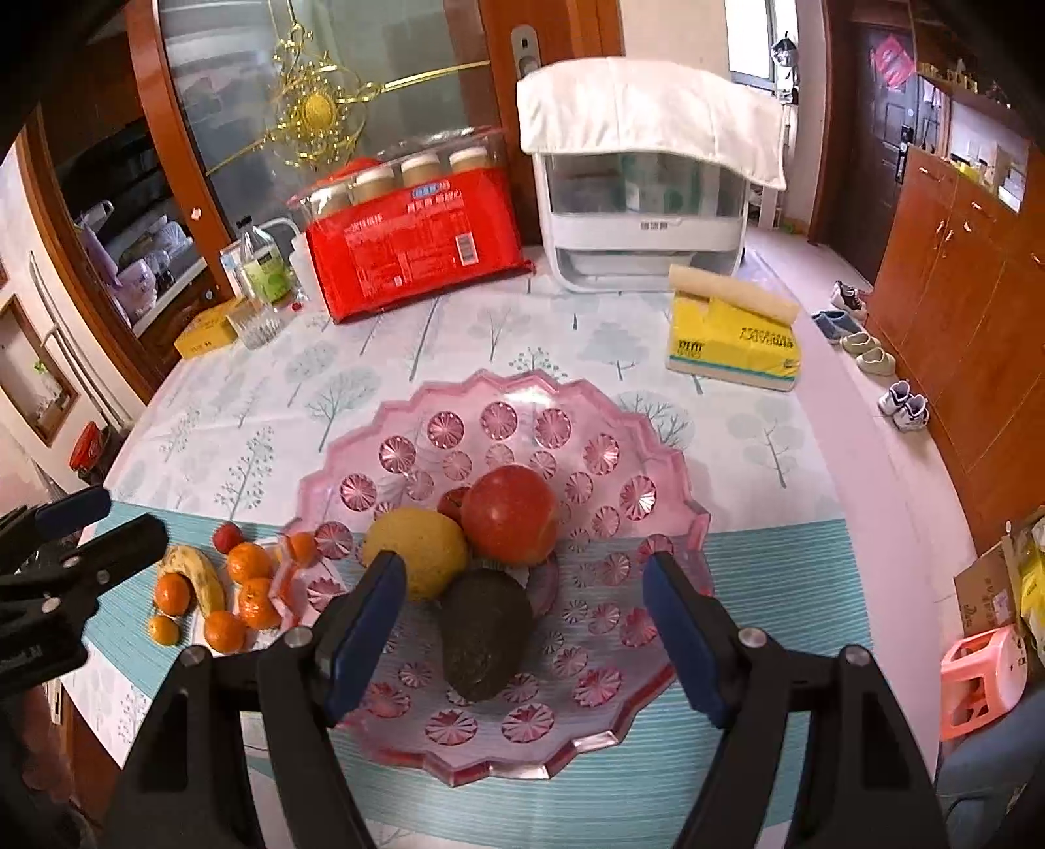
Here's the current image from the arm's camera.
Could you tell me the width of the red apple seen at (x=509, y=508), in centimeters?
5.9 cm
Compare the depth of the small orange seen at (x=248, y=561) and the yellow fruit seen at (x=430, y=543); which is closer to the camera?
the yellow fruit
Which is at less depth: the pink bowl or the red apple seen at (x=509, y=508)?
the pink bowl
